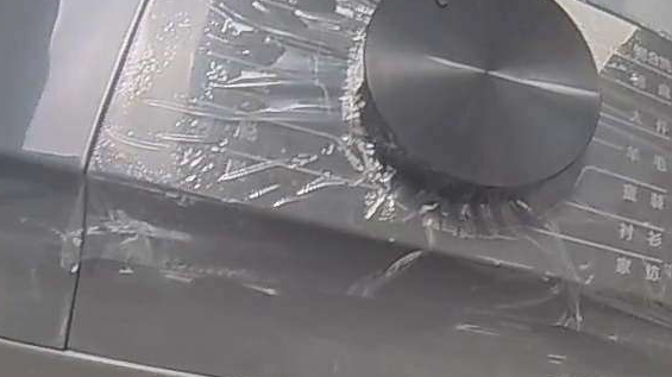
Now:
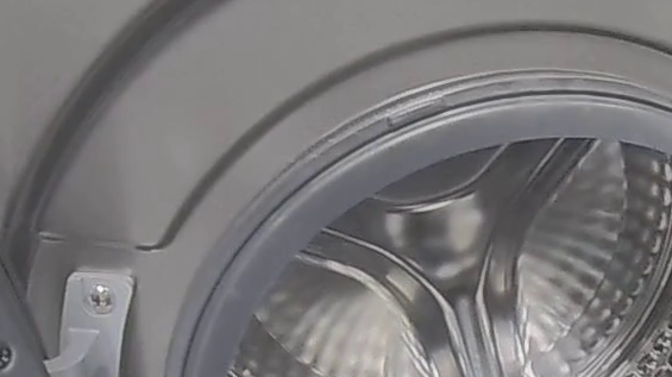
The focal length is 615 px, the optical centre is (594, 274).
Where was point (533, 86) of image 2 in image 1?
out of view
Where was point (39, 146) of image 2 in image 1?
out of view
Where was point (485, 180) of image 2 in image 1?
out of view
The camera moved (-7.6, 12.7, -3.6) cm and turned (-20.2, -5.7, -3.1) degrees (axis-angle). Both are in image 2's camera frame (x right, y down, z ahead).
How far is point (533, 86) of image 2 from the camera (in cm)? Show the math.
Same point in image 1: out of view, so can't triangulate
Depth by eye ≈ 21.3 cm
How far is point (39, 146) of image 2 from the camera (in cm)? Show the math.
Same point in image 1: out of view, so can't triangulate
Depth by eye ≈ 15.3 cm
